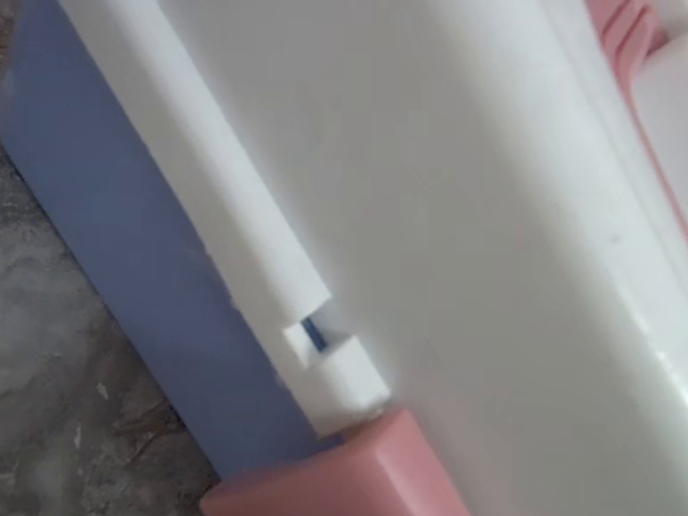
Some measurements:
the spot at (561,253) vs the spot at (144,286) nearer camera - The spot at (561,253)
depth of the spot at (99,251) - 0.15 m
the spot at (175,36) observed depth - 0.10 m
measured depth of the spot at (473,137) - 0.08 m
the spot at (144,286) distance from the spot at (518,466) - 0.09 m
